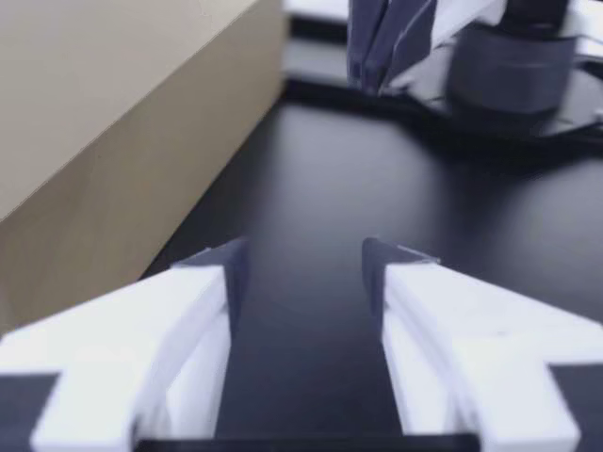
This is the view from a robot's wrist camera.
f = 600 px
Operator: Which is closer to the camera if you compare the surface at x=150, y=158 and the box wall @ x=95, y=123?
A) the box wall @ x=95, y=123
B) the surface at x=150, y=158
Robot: A
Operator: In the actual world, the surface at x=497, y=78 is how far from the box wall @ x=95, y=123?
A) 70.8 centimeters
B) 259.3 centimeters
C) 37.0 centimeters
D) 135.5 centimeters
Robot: C
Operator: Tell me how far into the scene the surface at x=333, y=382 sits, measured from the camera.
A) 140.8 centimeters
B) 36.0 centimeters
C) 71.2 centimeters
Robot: B
